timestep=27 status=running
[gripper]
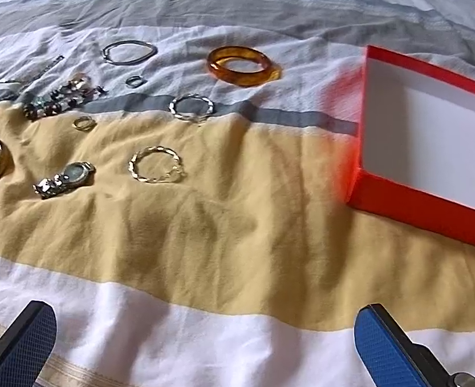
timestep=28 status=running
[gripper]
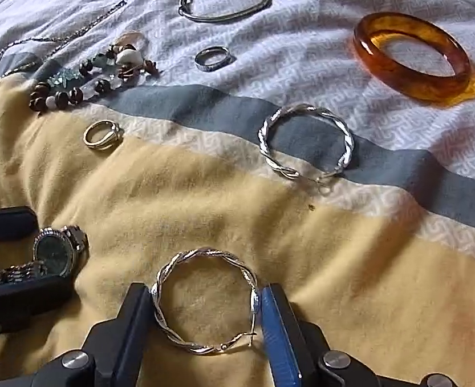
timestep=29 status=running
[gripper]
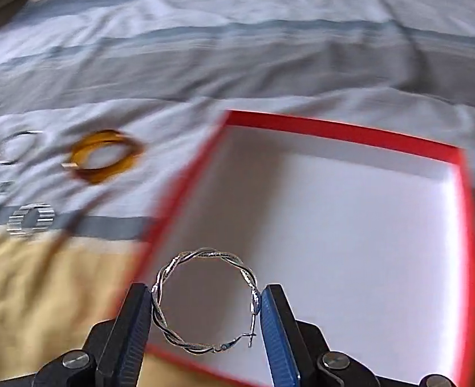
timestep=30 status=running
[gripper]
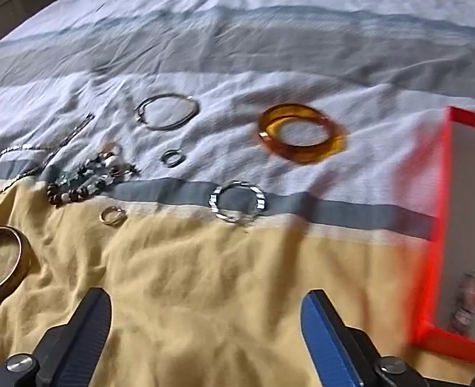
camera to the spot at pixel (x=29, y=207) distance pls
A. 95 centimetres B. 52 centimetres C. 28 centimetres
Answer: C. 28 centimetres
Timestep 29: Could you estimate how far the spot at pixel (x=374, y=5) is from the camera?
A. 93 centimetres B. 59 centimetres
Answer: B. 59 centimetres
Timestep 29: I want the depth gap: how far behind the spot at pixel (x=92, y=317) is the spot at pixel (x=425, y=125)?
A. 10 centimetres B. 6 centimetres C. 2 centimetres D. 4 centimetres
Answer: A. 10 centimetres
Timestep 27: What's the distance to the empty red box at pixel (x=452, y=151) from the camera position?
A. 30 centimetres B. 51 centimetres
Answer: A. 30 centimetres
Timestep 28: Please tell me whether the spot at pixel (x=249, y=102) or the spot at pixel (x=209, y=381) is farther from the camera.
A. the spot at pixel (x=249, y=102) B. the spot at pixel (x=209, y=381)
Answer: A. the spot at pixel (x=249, y=102)
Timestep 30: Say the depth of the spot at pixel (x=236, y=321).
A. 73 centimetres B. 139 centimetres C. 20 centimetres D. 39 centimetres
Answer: C. 20 centimetres
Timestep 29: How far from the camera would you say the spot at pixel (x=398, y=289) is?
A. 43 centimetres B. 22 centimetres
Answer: B. 22 centimetres
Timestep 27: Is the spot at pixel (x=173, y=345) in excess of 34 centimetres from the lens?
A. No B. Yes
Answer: A. No
